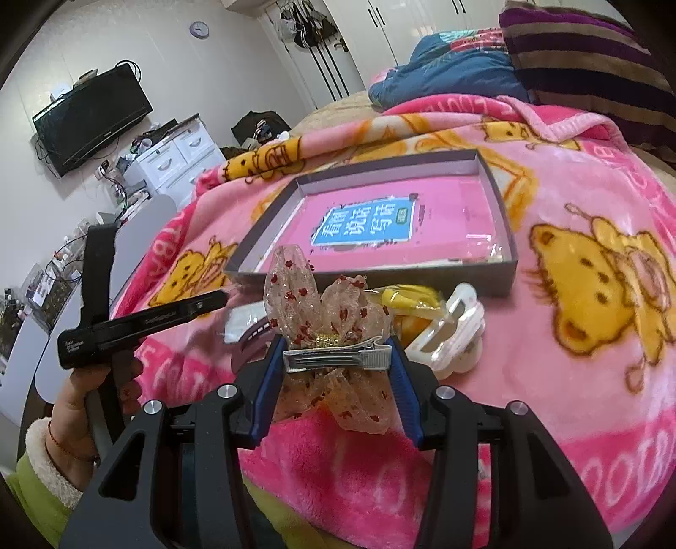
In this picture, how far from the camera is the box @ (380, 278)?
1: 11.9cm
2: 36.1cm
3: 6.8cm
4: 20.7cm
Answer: 4
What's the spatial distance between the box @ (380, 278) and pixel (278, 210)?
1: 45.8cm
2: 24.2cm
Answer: 2
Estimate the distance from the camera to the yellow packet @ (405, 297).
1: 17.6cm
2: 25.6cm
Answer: 1
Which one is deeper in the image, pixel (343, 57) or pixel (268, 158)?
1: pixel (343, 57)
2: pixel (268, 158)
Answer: 1
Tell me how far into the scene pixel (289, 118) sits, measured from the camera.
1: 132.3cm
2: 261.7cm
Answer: 2
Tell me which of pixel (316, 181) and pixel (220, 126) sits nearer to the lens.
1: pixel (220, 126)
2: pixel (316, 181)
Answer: 2
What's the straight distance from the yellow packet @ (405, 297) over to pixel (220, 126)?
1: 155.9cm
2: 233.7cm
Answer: 2
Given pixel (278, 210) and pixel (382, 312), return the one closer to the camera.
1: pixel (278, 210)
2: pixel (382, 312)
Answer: 2
